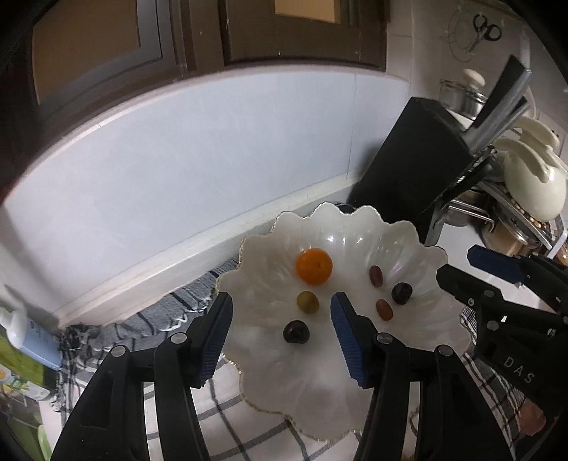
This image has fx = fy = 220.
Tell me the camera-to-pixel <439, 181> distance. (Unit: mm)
205 mm

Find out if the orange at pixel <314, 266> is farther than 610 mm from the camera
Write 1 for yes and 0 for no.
0

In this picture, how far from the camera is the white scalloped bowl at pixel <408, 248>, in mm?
263 mm

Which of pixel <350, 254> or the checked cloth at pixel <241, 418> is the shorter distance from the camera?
the checked cloth at pixel <241, 418>

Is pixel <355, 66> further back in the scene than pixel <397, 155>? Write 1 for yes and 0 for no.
1

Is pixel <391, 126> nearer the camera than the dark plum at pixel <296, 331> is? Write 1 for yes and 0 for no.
0

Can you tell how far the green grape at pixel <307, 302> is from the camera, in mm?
249 mm

